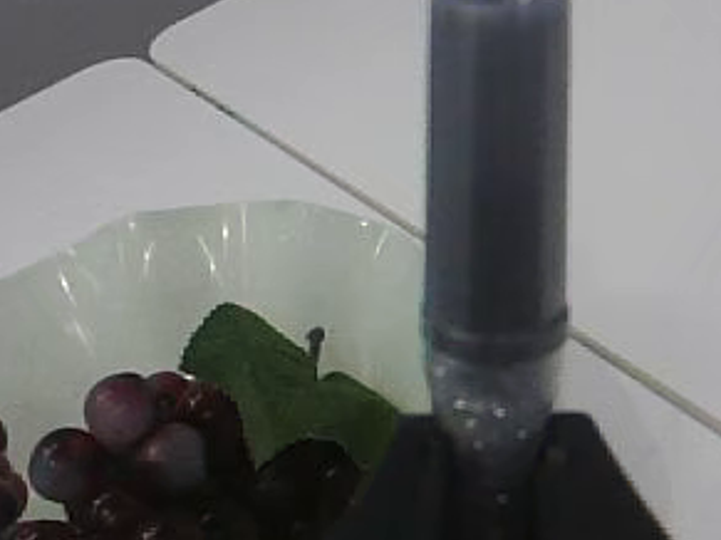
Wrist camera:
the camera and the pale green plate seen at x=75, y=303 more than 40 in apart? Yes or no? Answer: no
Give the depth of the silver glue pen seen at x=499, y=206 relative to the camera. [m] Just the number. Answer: 0.101
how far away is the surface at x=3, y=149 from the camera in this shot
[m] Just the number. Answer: 0.695
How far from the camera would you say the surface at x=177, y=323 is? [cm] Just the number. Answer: 45.6
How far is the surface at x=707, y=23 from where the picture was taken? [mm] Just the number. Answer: 561
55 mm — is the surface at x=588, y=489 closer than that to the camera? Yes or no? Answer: no
